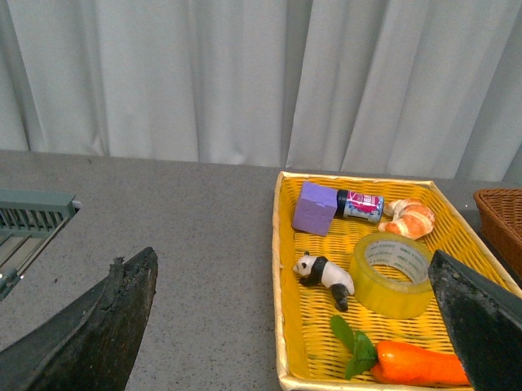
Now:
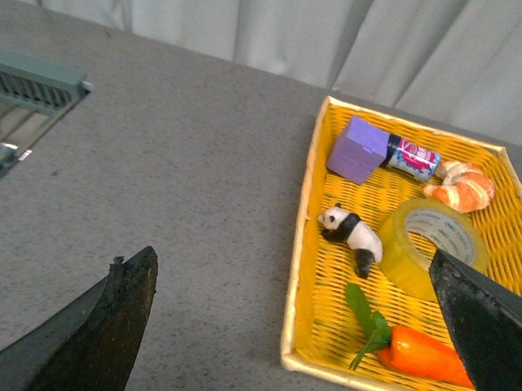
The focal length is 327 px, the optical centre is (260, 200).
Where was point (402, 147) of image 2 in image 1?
[350, 198]
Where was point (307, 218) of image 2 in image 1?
[281, 267]
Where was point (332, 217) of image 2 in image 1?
[304, 264]
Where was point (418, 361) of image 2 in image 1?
[405, 367]
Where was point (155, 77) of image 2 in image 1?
[134, 186]
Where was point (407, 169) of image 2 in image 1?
[360, 214]
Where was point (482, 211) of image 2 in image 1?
[431, 234]
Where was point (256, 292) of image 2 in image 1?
[252, 345]
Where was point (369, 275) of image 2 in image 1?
[349, 308]
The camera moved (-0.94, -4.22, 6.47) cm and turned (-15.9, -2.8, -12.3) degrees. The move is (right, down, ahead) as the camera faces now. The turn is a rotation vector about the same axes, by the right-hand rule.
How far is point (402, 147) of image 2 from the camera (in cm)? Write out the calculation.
Match in image 1: (350, 198)
Lens distortion: small
With the camera's turn undone = (350, 198) rotated by (15.9, 2.8, 12.3) degrees = (379, 127)
Disparity in x = 379 − 402 = -23 px
Pixels from centre = 379 − 260 = 119 px
Depth = (focal length × move right − pixels from centre × move ahead) ÷ disparity = (327 × (-0.94) − 119 × 6.47) ÷ (-23) = (-307.38 − 769.93) ÷ (-23) = -1077.31 ÷ (-23) = 46.8 cm
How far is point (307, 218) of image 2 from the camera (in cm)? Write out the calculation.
Match in image 1: (281, 267)
Lens distortion: small
With the camera's turn undone = (281, 267) rotated by (15.9, 2.8, 12.3) degrees = (292, 181)
Disparity in y = 181 − 218 = -37 px
Pixels from centre = 181 − 200 = -19 px
Depth = (focal length × move down − pixels from centre × move ahead) ÷ disparity = (327 × (-4.22) − (-19) × 6.47) ÷ (-37) = (-1379.94 − (-122.93)) ÷ (-37) = -1257.01 ÷ (-37) = 34.0 cm
